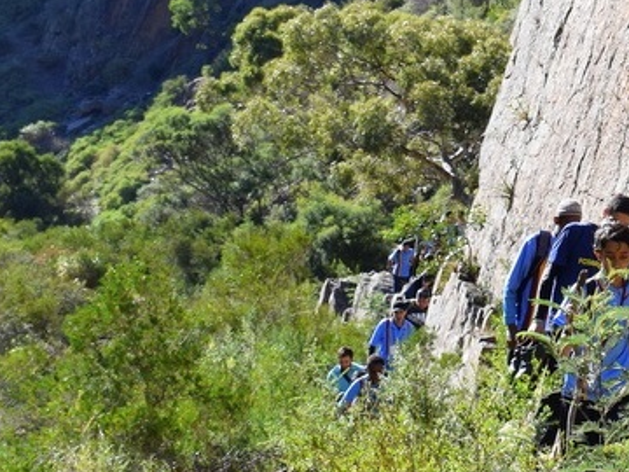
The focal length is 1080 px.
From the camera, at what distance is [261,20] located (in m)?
27.8

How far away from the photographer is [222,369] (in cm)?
960

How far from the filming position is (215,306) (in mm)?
17208

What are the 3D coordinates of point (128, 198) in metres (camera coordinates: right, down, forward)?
(-6.72, -1.40, 39.98)

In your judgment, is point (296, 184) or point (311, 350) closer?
point (311, 350)

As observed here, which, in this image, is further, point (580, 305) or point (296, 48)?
point (296, 48)

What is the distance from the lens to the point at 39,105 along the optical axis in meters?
54.3

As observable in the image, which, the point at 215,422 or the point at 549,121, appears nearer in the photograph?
the point at 215,422

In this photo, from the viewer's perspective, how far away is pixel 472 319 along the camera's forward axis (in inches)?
416

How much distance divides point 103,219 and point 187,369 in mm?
26950

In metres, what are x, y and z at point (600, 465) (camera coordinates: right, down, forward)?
(0.81, 0.65, 3.07)

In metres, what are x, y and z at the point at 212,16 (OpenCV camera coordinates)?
(-4.94, -10.61, 52.20)

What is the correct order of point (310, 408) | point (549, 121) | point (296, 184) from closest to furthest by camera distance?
point (310, 408) < point (549, 121) < point (296, 184)

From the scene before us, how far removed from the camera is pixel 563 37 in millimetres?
11992

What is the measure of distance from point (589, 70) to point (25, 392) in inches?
248

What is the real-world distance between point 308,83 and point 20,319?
23.6 feet

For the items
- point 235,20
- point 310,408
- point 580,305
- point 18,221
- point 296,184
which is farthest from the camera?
point 235,20

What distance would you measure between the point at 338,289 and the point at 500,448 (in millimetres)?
14994

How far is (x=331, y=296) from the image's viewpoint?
18.4m

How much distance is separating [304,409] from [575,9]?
8.06 m

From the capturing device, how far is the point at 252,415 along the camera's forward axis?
8973 mm

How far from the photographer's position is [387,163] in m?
19.7

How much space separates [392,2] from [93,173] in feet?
46.2
